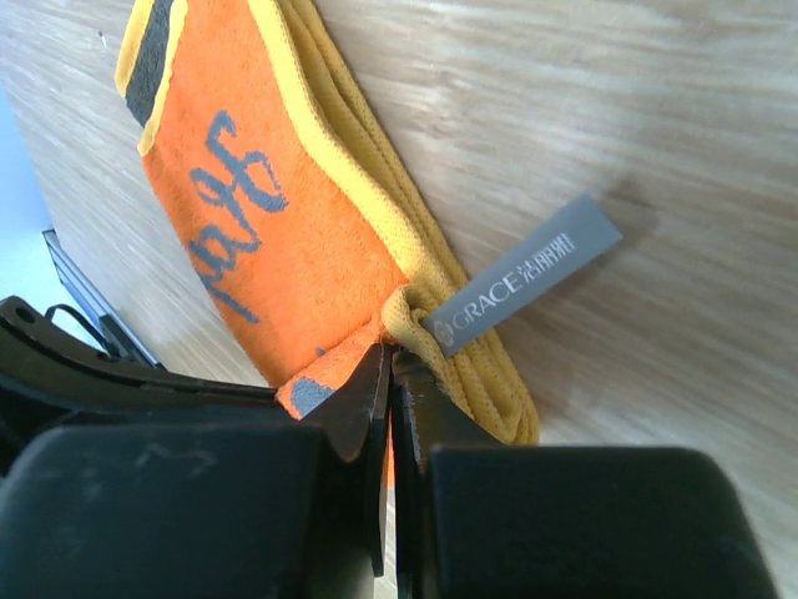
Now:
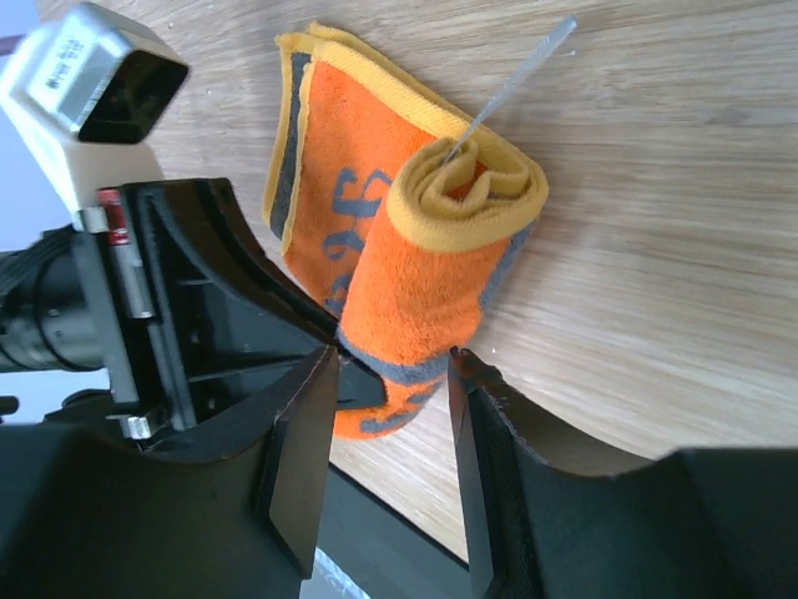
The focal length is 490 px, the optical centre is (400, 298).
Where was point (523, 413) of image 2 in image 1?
on the gripper
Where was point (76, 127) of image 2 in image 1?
out of view
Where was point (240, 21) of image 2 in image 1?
out of view
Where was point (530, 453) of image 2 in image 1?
on the gripper
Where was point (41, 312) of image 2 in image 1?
out of view
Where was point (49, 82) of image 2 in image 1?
out of view
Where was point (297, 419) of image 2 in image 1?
on the gripper
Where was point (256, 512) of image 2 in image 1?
on the gripper
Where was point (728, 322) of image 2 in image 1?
out of view
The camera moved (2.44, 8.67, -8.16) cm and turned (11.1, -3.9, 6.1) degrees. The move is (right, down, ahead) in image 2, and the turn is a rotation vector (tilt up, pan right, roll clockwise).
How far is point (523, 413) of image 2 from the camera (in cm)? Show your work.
In image 1: it moves with the camera, so can't triangulate
Estimated depth ~ 9.4 cm
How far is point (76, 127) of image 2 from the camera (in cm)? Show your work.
In image 1: out of view, so can't triangulate
Estimated depth ~ 17.3 cm
